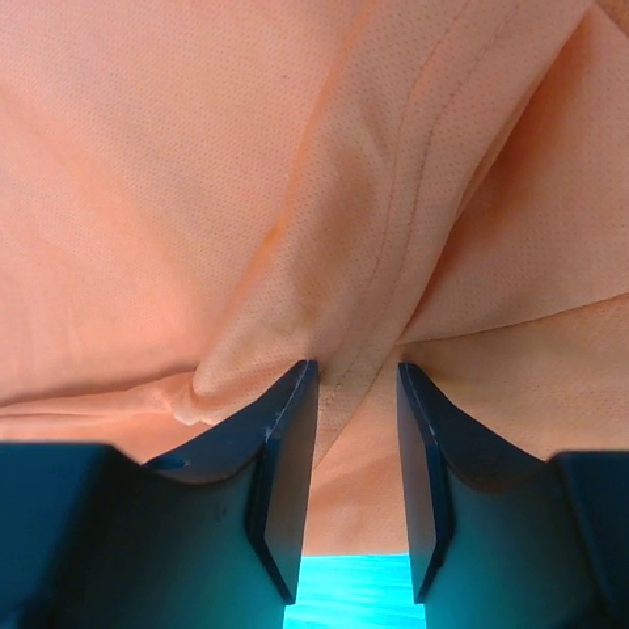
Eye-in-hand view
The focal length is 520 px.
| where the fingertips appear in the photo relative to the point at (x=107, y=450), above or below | above |
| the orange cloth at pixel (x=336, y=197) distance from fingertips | 5 cm |
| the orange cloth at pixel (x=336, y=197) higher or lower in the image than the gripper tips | higher |
